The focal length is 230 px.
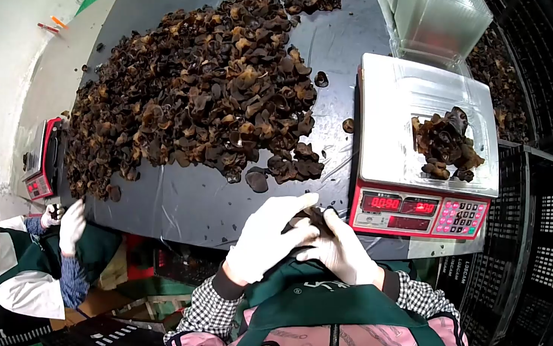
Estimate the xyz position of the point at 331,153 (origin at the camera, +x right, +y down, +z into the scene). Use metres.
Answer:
(0.108, -0.039, 0.443)

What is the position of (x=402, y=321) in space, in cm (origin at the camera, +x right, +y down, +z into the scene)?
(15.2, 17.1, 19.8)

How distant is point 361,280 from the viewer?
310mm

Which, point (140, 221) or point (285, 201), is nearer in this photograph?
point (285, 201)

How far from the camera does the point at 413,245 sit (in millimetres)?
391

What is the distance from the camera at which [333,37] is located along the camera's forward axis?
1.554 ft

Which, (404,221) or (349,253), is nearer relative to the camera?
(349,253)

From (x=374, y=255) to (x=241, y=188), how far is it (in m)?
0.301

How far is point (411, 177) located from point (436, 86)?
0.177 m

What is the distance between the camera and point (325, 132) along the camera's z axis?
17.68 inches

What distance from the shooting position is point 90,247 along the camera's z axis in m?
0.648

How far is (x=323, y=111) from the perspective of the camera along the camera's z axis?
0.457m

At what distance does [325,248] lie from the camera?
0.373 meters

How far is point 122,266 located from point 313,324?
38.96 inches

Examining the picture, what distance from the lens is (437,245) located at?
378mm

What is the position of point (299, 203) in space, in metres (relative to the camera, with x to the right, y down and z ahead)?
(0.034, 0.044, 0.330)

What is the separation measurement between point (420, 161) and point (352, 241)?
16.5 centimetres

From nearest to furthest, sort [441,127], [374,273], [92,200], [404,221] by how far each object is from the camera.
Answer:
1. [441,127]
2. [374,273]
3. [404,221]
4. [92,200]

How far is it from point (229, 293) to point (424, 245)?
385mm

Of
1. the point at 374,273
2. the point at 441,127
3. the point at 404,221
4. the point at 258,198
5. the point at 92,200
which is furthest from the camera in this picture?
the point at 92,200

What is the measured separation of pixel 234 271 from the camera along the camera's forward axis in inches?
11.89

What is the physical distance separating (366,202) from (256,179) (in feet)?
0.674

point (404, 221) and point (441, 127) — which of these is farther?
point (404, 221)
